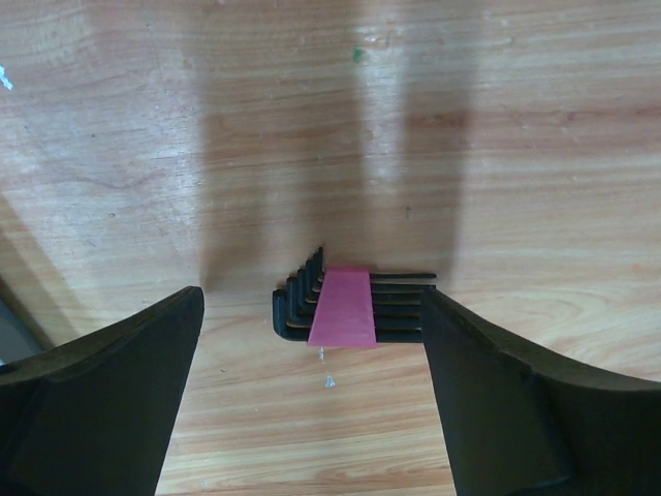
**More than 13cm between the camera and the point at [502, 448]? True or false?**
False.

**The point at [240, 97] is it farther from camera than the point at [474, 446]? True or false?**
True.

**Any idea how far the point at [164, 49] is from the point at [474, 446]?**
13.5cm.

**Which one is closer up, the point at [164, 49] or the point at [600, 332]?**
The point at [164, 49].

**Can you estimate how far the point at [494, 412] is from the point at [466, 37]?**
10.1cm.

**Depth check: is the point at [466, 37] in front of the point at [494, 412] from the camera's point of view? True or false?**
False.

